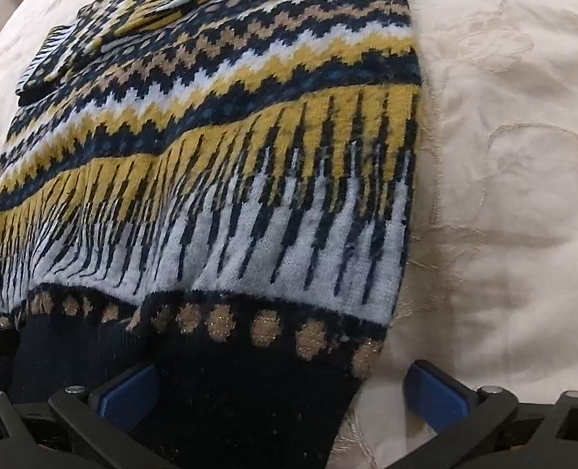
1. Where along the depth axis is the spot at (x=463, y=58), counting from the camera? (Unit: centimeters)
Roughly 14.5 centimeters from the viewpoint.
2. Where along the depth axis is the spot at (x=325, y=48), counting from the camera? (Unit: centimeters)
Roughly 16.6 centimeters from the viewpoint.
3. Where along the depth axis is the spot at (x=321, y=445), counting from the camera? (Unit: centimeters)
Roughly 11.4 centimeters from the viewpoint.
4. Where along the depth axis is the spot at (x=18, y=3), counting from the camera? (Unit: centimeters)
Roughly 127.6 centimeters from the viewpoint.
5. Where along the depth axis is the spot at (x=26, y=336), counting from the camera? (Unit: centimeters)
Roughly 18.5 centimeters from the viewpoint.
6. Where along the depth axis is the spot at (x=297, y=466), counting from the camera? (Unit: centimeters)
Roughly 11.4 centimeters from the viewpoint.
